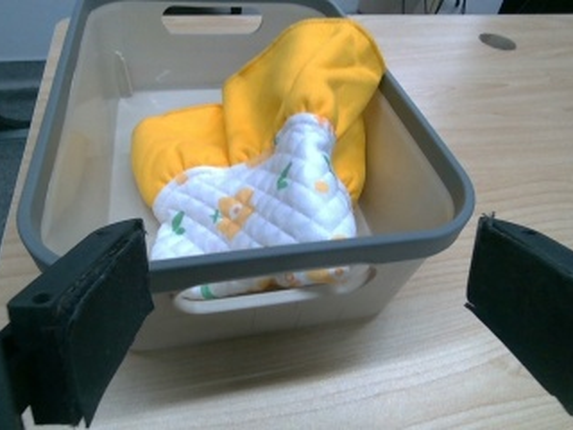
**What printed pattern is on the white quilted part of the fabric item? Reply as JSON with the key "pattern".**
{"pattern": "floral"}

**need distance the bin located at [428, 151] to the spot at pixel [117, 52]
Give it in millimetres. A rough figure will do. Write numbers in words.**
two hundred fifty-eight millimetres

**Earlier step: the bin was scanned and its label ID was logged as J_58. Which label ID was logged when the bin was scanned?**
The logged label ID was J_58.

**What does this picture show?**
A yellow and white quilted fabric item lies in a light plastic bin with a grey rim on a wooden-looking table, with dark gripper fingers on either side.

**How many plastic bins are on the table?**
There is one plastic bin on the table.

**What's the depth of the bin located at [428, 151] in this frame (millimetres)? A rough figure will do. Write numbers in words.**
two hundred nine millimetres

